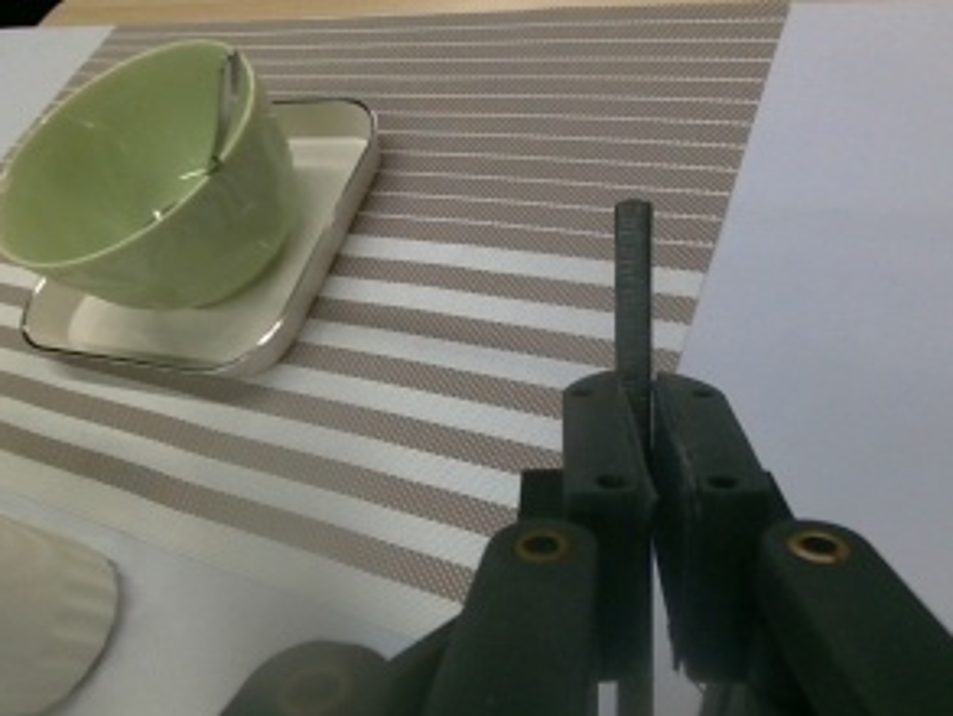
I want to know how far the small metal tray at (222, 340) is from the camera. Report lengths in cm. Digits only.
30.4
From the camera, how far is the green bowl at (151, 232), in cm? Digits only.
24.7
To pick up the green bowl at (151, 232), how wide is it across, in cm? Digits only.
11.1
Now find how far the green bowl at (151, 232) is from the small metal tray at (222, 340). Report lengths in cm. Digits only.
6.6
